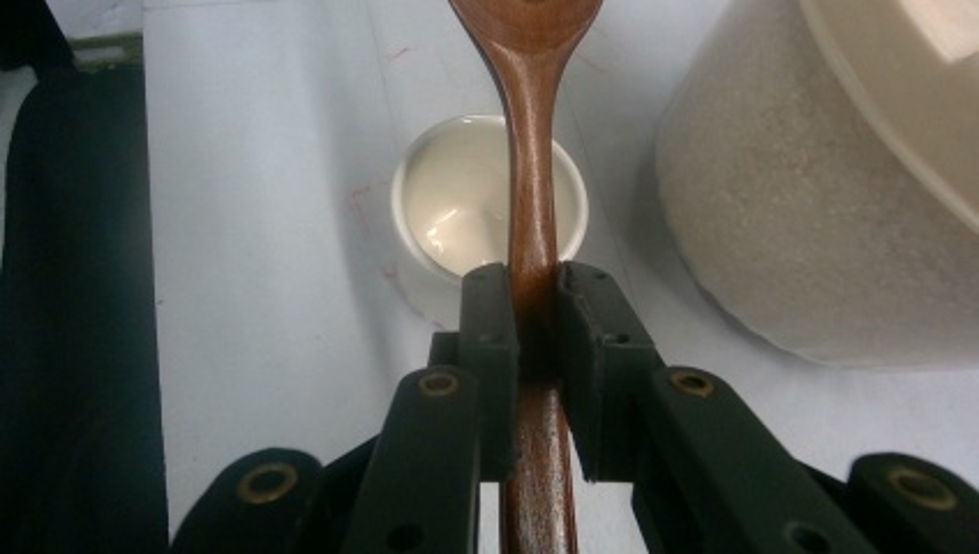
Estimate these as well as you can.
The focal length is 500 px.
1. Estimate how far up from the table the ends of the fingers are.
I'd estimate 10.4 cm.
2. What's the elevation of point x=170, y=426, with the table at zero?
Its height is 0.0 cm.
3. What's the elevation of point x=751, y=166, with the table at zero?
Its height is 8.1 cm.
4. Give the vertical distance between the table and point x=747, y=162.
It's 8.0 cm up.
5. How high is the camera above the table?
The camera is at 21.1 cm.
